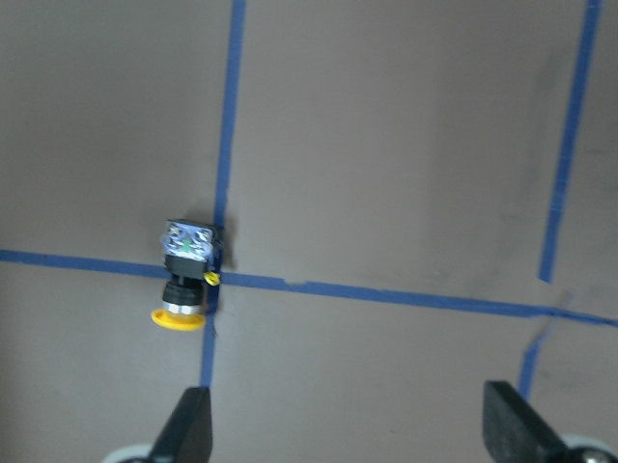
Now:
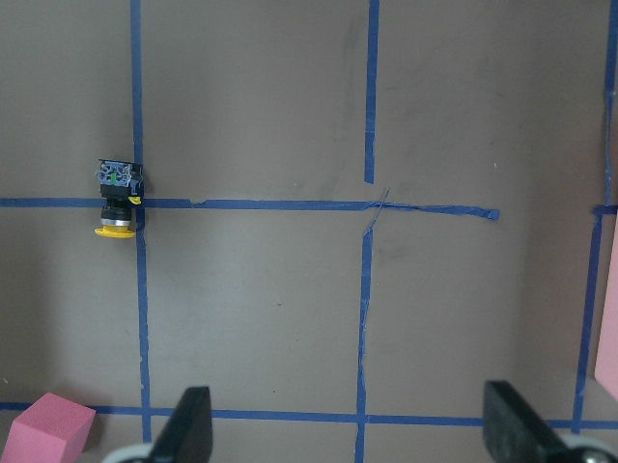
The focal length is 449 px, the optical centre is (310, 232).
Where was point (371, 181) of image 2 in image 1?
[547, 280]
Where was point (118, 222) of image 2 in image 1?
[185, 308]
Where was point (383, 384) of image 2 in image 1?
out of view
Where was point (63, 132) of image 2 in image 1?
[117, 171]
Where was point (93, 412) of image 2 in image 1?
out of view
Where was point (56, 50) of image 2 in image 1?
[118, 57]
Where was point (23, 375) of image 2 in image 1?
out of view
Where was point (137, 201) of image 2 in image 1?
[215, 280]
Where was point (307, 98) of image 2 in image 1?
[470, 155]
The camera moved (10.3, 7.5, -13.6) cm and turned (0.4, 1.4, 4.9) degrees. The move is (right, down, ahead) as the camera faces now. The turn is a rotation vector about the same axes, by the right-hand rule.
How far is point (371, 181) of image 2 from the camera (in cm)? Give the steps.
Same point in image 1: (547, 280)
Lens distortion: small
Corrected for the turn = (547, 280) rotated by (-0.4, -1.4, -4.9) degrees = (537, 263)
Disparity in x = 537 − 371 = 166 px
Pixels from centre = 537 − 310 = 227 px
Depth = (focal length × move right − pixels from centre × move ahead) ÷ disparity = (449 × 10.3 − 227 × (-13.6)) ÷ 166 = (4624.7 − (-3087.2)) ÷ 166 = 7711.9 ÷ 166 = 46.5 cm
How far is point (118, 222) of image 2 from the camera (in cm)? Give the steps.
Same point in image 1: (185, 308)
Lens distortion: small
Corrected for the turn = (185, 308) rotated by (-0.4, -1.4, -4.9) degrees = (180, 323)
Disparity in y = 323 − 222 = 101 px
Pixels from centre = 323 − 232 = 91 px
Depth = (focal length × move down − pixels from centre × move ahead) ÷ disparity = (449 × 7.5 − 91 × (-13.6)) ÷ 101 = (3367.5 − (-1237.6)) ÷ 101 = 4605.1 ÷ 101 = 45.6 cm
